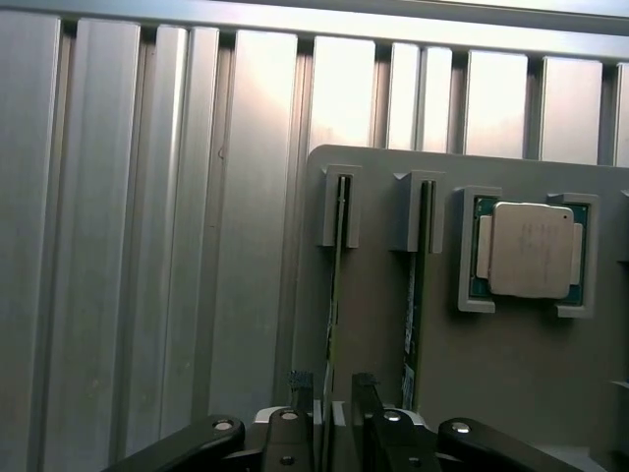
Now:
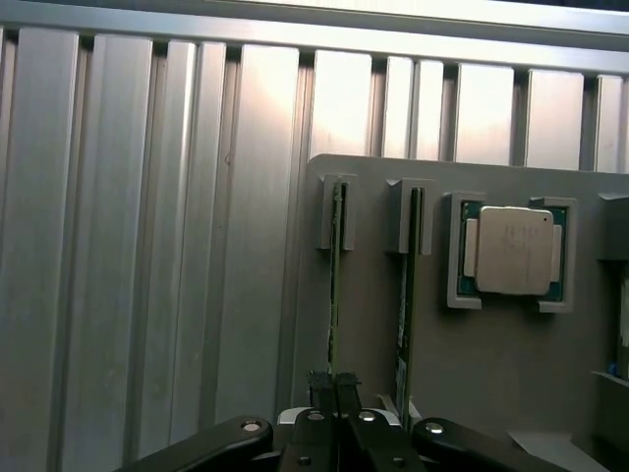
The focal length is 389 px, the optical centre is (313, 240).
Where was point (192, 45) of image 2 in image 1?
[182, 31]
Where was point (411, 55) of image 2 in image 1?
[418, 41]
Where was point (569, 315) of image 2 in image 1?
[589, 320]
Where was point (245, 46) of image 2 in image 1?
[239, 32]
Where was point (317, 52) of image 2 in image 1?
[317, 38]
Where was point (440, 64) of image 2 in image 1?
[449, 51]
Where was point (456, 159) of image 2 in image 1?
[466, 153]
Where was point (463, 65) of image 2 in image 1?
[473, 52]
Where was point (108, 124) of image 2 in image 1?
[93, 116]
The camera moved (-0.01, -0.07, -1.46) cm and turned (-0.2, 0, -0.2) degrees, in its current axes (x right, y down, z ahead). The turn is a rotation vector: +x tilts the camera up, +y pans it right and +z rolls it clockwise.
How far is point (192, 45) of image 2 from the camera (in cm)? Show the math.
Same point in image 1: (182, 31)
Lens distortion: small
With the camera's turn undone = (182, 31) rotated by (0.2, 0, 0.2) degrees = (182, 29)
Parallax in y = 29 − 45 = -16 px
Pixels from centre = 29 − 240 = -211 px
Depth = (focal length × move down − pixels from centre × move ahead) ÷ parallax = (389 × (-0.07) − (-211) × (-1.46)) ÷ (-16) = (-27.23 − 308.06) ÷ (-16) = -335.29 ÷ (-16) = 21.0 cm
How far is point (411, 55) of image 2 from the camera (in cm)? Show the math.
Same point in image 1: (418, 41)
Lens distortion: small
With the camera's turn undone = (418, 41) rotated by (0.2, 0, 0.2) degrees = (419, 40)
Parallax in y = 40 − 55 = -15 px
Pixels from centre = 40 − 240 = -200 px
Depth = (focal length × move down − pixels from centre × move ahead) ÷ parallax = (389 × (-0.07) − (-200) × (-1.46)) ÷ (-15) = (-27.23 − 292) ÷ (-15) = -319.23 ÷ (-15) = 21.3 cm
